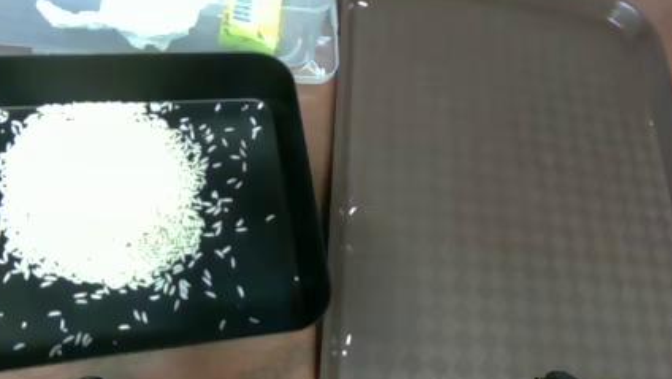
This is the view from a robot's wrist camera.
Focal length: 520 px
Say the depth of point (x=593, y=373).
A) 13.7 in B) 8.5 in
A) 13.7 in
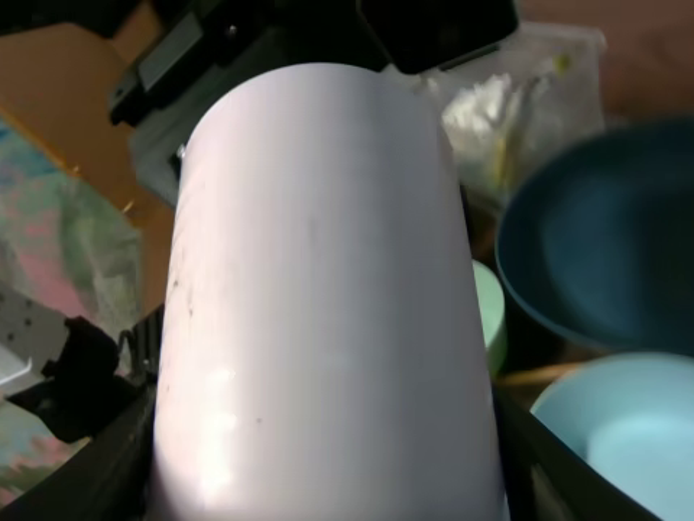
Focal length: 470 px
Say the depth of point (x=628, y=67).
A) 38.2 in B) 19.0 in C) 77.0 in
B) 19.0 in
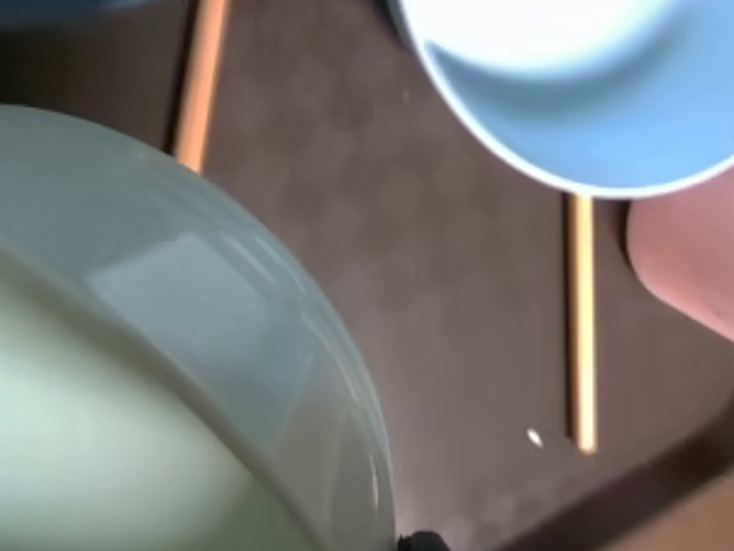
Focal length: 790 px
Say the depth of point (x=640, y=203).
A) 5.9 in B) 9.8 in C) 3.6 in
B) 9.8 in
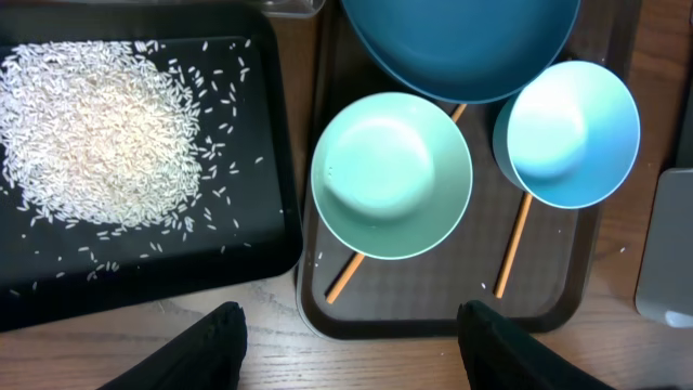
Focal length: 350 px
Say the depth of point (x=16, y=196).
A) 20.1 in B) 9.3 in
B) 9.3 in
